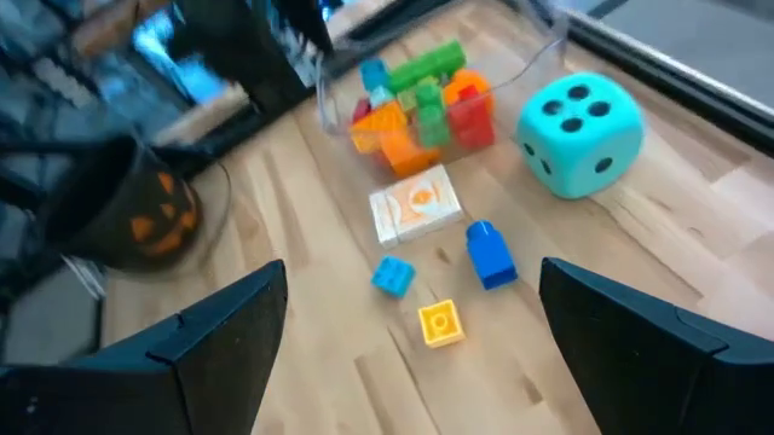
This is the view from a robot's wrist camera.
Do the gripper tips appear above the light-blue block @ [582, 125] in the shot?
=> no
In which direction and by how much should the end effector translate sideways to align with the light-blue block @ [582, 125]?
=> 6.0 inches to the right
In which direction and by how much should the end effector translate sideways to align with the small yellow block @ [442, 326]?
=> 1.5 inches to the right
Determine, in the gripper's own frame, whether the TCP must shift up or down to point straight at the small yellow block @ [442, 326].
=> down
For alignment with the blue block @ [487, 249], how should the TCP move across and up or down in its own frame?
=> 3.2 inches to the right / 3.8 inches down
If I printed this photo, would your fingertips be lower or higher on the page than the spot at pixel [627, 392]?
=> higher
